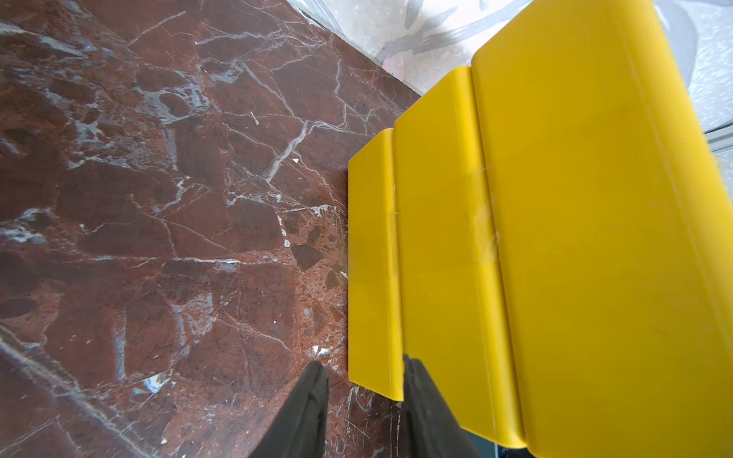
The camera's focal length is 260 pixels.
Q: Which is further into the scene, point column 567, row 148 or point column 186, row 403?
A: Point column 186, row 403
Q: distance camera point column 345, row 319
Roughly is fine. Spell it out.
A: Twenty-five centimetres
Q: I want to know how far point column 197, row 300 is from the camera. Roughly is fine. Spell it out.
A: Eighteen centimetres
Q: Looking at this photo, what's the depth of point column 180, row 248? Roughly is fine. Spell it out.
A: Eighteen centimetres
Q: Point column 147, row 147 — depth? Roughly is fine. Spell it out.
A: Nineteen centimetres
